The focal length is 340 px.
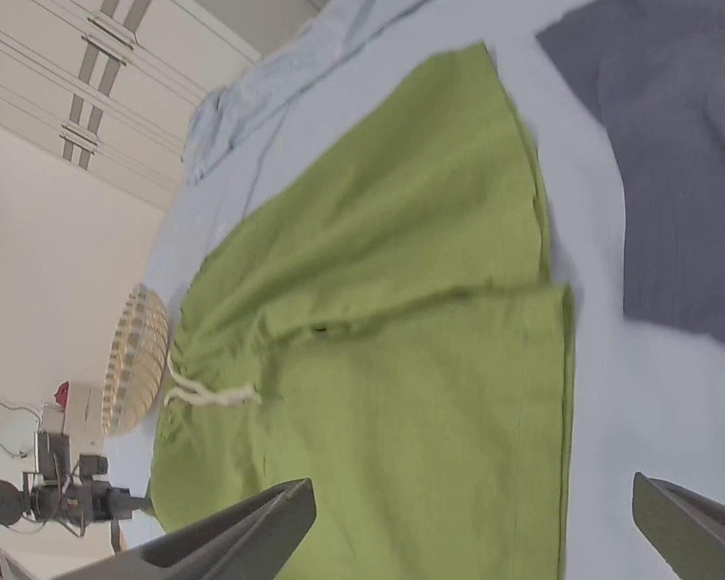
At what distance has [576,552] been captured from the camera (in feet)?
0.33

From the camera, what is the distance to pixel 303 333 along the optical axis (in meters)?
0.26

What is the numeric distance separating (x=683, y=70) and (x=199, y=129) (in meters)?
1.25

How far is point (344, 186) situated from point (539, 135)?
0.16 m

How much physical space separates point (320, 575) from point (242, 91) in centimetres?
99.6

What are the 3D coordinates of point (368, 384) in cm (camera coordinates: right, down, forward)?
(0.2, 5.9, 21.5)

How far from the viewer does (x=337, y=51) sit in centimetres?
53.5

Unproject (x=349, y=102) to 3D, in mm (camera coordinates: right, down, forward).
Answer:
(-27, -243, 431)

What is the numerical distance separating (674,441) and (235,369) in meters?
0.35

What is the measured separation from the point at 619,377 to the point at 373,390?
0.14 meters

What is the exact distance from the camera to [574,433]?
0.12 m

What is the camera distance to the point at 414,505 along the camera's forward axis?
0.531ft

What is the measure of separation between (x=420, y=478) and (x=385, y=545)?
0.05 metres

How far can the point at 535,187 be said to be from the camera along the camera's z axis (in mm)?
177

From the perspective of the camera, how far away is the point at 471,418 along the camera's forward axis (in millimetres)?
157

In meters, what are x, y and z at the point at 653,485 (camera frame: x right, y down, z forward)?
(0.069, 0.050, 0.056)

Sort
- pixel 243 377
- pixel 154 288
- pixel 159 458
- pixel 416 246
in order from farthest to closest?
pixel 154 288 > pixel 159 458 > pixel 243 377 > pixel 416 246

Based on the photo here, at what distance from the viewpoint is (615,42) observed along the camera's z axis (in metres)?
0.17

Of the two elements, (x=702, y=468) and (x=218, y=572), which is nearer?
(x=218, y=572)

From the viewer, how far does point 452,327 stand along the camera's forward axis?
18.0cm

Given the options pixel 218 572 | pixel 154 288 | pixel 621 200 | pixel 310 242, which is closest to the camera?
pixel 218 572

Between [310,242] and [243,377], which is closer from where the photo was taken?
[310,242]

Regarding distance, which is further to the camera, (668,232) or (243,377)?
(243,377)
